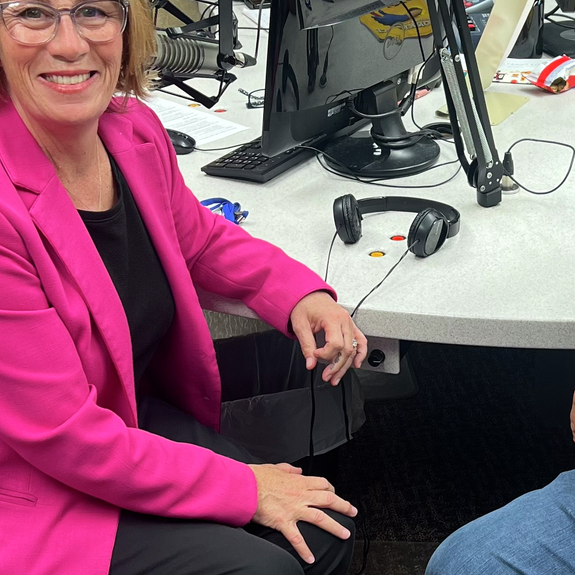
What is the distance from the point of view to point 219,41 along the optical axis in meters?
1.95

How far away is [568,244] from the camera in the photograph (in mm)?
1718

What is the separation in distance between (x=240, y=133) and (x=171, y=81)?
260mm

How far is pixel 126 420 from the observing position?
1462 mm

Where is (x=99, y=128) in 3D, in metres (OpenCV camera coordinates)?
(-0.24, -0.20, 1.59)

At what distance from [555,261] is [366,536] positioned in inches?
32.7

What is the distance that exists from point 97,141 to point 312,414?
1.65 ft

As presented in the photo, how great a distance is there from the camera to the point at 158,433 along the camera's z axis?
5.38 feet

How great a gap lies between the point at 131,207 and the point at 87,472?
374 mm

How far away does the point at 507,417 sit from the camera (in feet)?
8.55

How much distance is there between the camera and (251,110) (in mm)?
2314

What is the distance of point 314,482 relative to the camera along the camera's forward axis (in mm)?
1509

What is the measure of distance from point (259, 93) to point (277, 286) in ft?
2.74

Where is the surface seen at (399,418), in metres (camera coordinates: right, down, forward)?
(0.25, 0.30, 2.65)

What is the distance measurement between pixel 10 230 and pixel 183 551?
412 millimetres

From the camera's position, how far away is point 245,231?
177 centimetres

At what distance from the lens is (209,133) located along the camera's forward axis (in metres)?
2.20

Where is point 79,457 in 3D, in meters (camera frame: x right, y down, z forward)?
(-0.23, 0.19, 1.34)
